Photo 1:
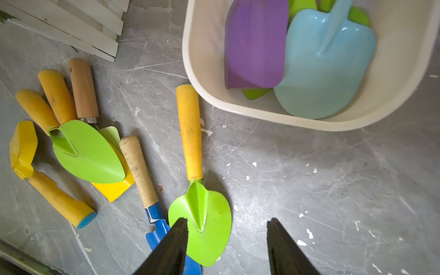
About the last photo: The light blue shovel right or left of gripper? Right
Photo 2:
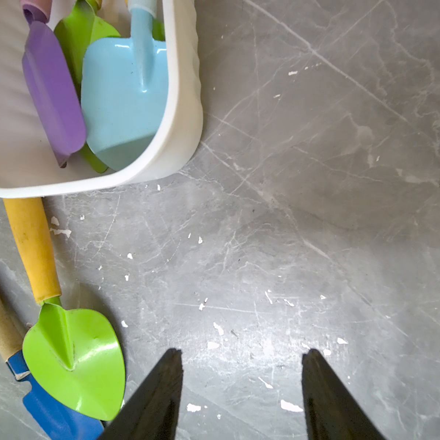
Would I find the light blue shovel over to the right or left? Left
